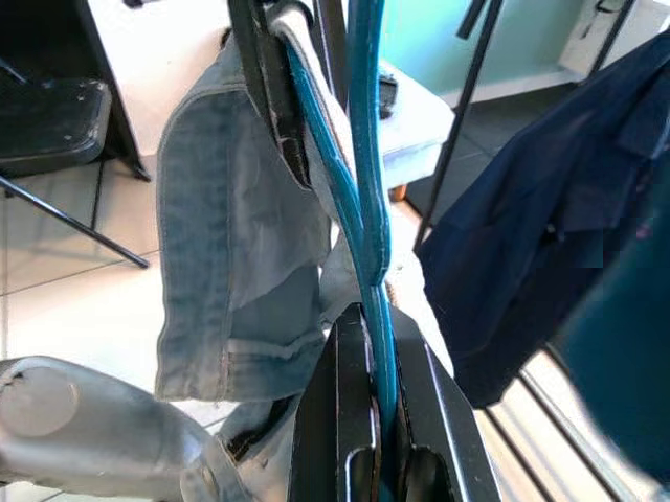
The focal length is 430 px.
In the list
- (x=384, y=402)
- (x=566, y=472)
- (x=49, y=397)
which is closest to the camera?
(x=384, y=402)

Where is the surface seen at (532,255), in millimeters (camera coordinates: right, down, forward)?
(224, 15, 491)

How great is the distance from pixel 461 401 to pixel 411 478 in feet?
0.049

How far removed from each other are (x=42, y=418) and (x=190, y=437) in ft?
0.429

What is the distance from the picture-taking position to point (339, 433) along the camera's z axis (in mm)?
66

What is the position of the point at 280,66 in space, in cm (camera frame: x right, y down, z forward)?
(-1.3, -3.9, 9.2)

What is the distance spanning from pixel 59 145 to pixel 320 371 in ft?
3.410

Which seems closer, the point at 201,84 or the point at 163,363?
the point at 201,84

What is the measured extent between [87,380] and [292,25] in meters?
0.358

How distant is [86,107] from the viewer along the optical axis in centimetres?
99.4

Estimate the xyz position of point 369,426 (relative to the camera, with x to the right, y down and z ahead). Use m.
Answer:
(0.005, 0.029, 0.066)

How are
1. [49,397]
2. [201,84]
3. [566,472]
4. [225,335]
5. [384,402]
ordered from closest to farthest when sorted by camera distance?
[384,402] < [201,84] < [225,335] < [49,397] < [566,472]

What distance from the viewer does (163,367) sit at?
0.266 metres

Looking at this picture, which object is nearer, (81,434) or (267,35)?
(267,35)

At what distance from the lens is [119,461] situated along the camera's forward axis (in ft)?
1.121

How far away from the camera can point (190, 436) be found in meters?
0.402

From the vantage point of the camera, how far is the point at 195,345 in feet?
0.777

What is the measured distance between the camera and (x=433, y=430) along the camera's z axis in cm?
6.6

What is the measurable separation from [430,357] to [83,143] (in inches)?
40.95

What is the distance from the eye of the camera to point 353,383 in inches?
2.86

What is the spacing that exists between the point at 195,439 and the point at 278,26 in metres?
0.418

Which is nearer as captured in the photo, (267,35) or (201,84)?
(267,35)

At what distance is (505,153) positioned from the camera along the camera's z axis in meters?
0.470
